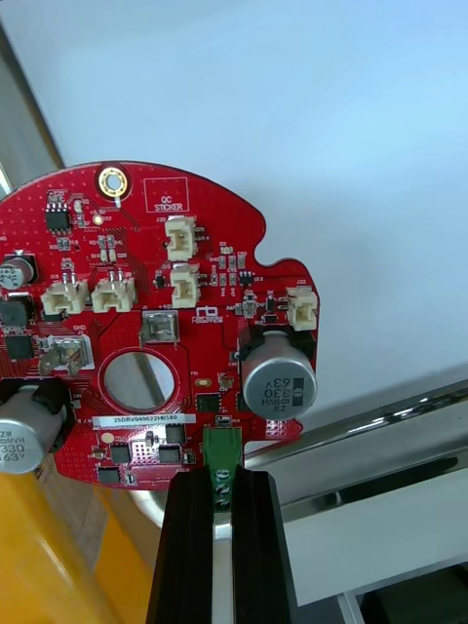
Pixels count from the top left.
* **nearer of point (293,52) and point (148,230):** Point (148,230)
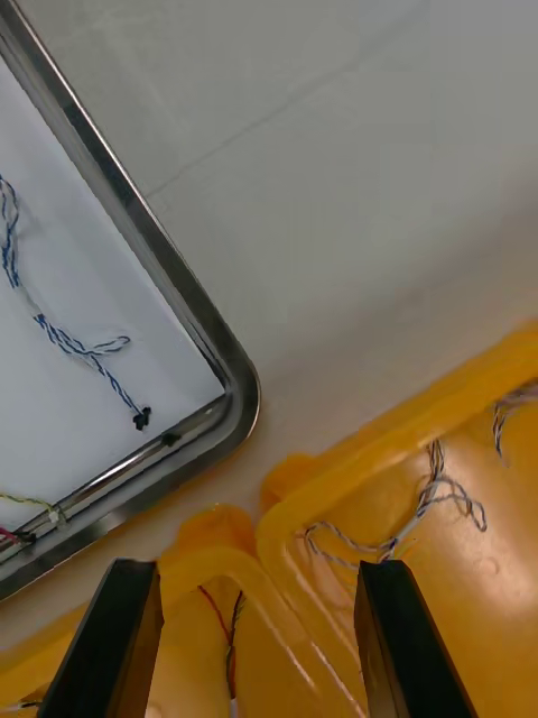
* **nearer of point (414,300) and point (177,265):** Point (177,265)
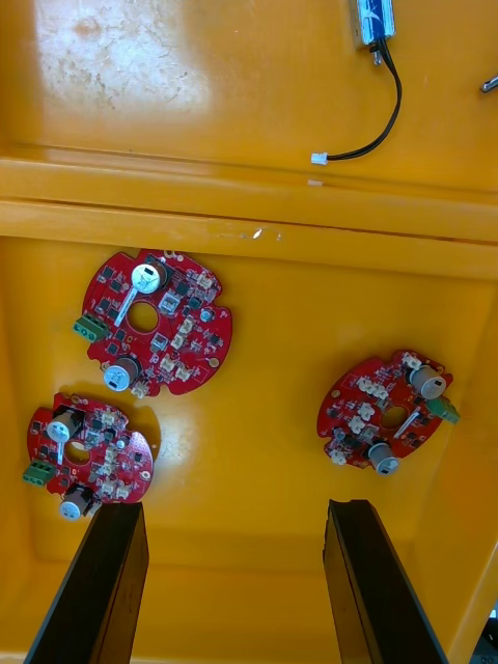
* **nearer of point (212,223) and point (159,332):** Point (212,223)
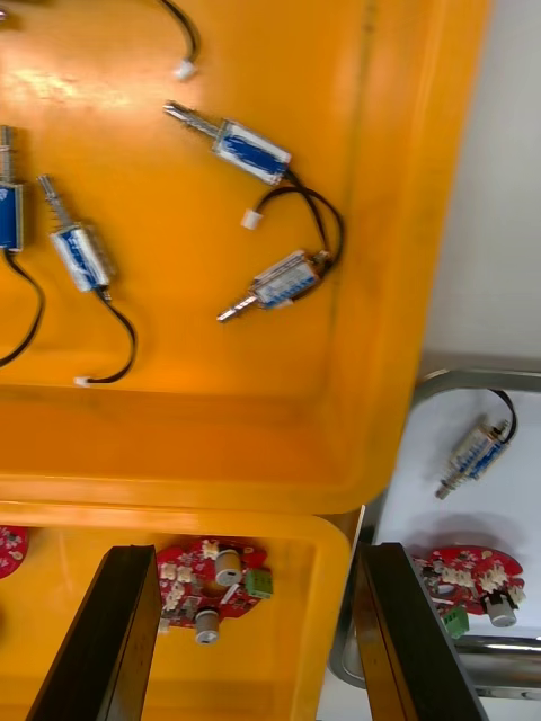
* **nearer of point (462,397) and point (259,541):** Point (462,397)
